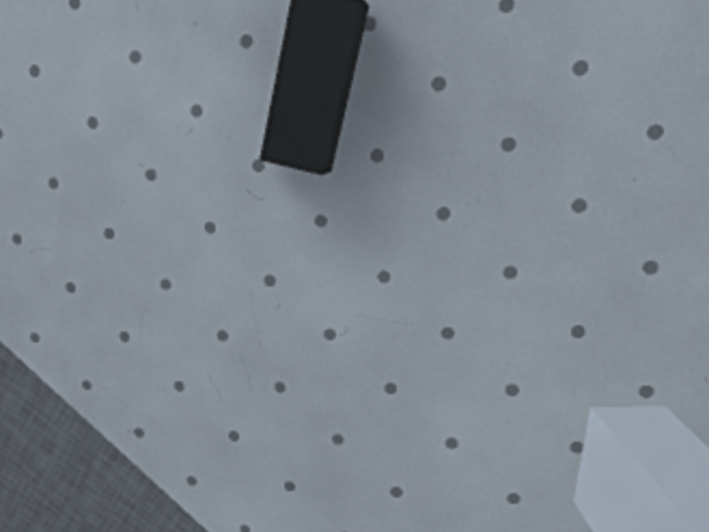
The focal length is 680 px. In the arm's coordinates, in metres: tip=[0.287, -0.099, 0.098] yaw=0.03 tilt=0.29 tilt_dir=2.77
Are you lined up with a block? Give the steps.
Block: pixel (313, 78)
Spot straight below the gripper: (361, 300)
Gap right in the image ~ -0.012 m
Gap up in the image ~ 0.060 m
Image right, in the arm's axes = (cos(yaw), sin(yaw)) = (cos(0.03), sin(0.03)) = (1.000, 0.030)
Image up, in the arm's axes = (-sin(yaw), cos(yaw)) = (-0.030, 1.000)
Move = gap right * image right + gap up * image up = -0.012 * (1.000, 0.030) + 0.060 * (-0.030, 1.000) = (-0.014, 0.060) m
Goal = tip + move = (0.287, -0.099) + (-0.014, 0.060) = (0.273, -0.039) m
Length of the move = sqrt((-0.014)**2 + 0.060**2) = 0.062 m
Lined up (within 0.02 m)? 0.062 >= 0.02, so no
